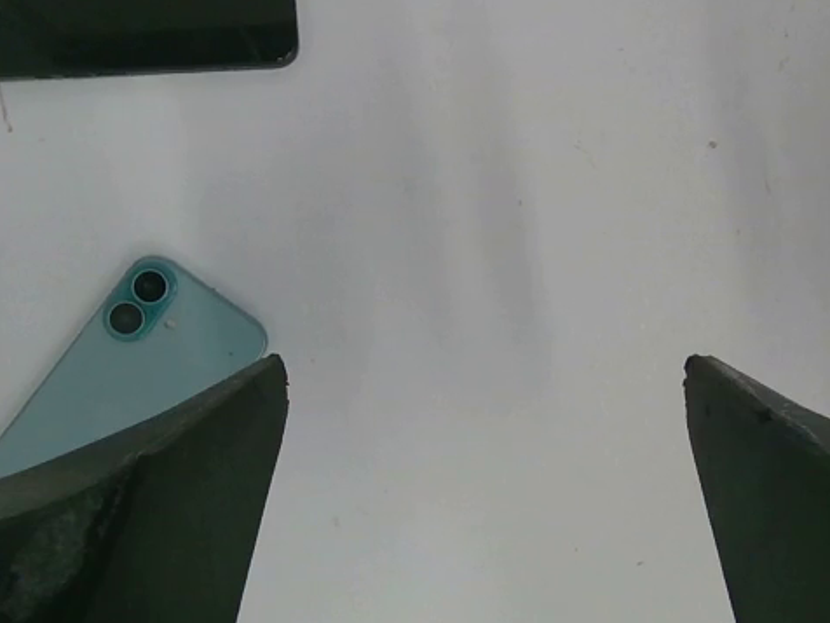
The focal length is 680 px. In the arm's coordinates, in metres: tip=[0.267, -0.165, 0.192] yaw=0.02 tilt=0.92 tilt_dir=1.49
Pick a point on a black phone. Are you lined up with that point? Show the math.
Black phone: pixel (49, 0)
Going straight down, the gripper lands at: (437, 343)
Offset right in the picture: about -0.173 m
Offset up in the picture: about 0.155 m
Picture right, in the arm's axes = (cos(yaw), sin(yaw)) = (cos(0.02), sin(0.02)) = (1.000, 0.020)
Picture up, in the arm's axes = (-sin(yaw), cos(yaw)) = (-0.020, 1.000)
Move = offset right * picture right + offset up * picture up = -0.173 * (1.000, 0.020) + 0.155 * (-0.020, 1.000) = (-0.176, 0.152) m
Goal = tip + move = (0.267, -0.165) + (-0.176, 0.152) = (0.091, -0.013) m
Distance to move = sqrt((-0.176)^2 + 0.152^2) = 0.233 m
Lined up (within 0.02 m)? 0.233 >= 0.02, so no
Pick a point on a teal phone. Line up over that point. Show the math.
Teal phone: pixel (164, 335)
Going straight down, the gripper lands at: (437, 343)
Offset right in the picture: about -0.125 m
Offset up in the picture: about 0.005 m
Picture right, in the arm's axes = (cos(yaw), sin(yaw)) = (cos(0.02), sin(0.02)) = (1.000, 0.020)
Picture up, in the arm's axes = (-sin(yaw), cos(yaw)) = (-0.020, 1.000)
Move = offset right * picture right + offset up * picture up = -0.125 * (1.000, 0.020) + 0.005 * (-0.020, 1.000) = (-0.125, 0.003) m
Goal = tip + move = (0.267, -0.165) + (-0.125, 0.003) = (0.142, -0.162) m
Distance to move = sqrt((-0.125)^2 + 0.003^2) = 0.125 m
Lined up to begin with (within 0.02 m)? 0.125 >= 0.02, so no
